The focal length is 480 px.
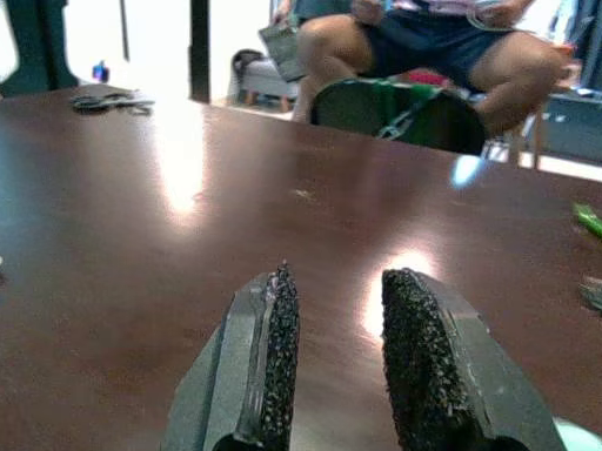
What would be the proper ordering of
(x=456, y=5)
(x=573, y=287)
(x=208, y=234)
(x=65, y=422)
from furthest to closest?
(x=456, y=5) > (x=208, y=234) > (x=573, y=287) > (x=65, y=422)

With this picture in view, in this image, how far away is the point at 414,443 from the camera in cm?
8.1

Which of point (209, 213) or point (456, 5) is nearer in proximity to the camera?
point (209, 213)

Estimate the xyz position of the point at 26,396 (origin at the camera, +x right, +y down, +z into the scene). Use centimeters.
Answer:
(-13.7, 8.5, 23.3)

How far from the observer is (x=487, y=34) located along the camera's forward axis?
4.035ft

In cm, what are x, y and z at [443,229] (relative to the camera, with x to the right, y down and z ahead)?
(13.5, 0.4, 45.1)

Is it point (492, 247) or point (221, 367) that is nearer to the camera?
point (221, 367)

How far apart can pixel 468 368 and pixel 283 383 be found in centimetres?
2.9

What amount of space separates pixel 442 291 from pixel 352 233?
0.345m

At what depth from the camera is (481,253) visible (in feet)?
1.341

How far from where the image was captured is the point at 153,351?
0.269 metres

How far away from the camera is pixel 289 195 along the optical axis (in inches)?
20.43

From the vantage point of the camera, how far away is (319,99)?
1.081 metres

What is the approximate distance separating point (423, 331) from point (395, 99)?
3.265 feet

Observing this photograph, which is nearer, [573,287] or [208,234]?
[573,287]

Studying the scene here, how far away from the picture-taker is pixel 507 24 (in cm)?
121.4

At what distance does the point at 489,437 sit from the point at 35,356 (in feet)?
0.871

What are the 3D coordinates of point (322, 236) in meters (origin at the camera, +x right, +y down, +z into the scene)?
(0.019, 0.010, 0.425)

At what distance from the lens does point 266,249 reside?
0.395 metres

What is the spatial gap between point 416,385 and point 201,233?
354 millimetres

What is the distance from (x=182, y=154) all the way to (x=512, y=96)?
90.5 centimetres

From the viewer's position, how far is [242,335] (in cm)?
8.0

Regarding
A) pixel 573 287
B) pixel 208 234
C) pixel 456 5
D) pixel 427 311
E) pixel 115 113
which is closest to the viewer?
pixel 427 311
